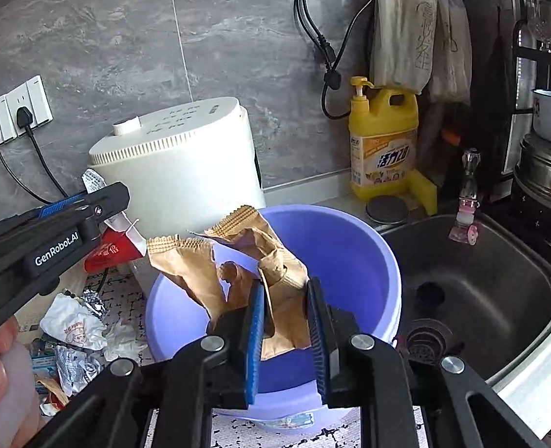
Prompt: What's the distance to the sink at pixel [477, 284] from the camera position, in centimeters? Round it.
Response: Roughly 49 cm

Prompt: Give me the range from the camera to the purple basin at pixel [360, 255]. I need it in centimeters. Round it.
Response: Roughly 25 cm

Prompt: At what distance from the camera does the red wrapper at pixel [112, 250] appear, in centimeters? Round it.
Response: Roughly 17 cm

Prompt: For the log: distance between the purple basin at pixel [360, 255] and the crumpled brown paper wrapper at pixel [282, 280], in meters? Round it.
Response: Roughly 0.14 m

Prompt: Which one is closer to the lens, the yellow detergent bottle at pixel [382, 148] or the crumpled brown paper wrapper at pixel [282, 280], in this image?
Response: The crumpled brown paper wrapper

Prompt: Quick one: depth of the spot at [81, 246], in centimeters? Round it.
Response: Roughly 10 cm

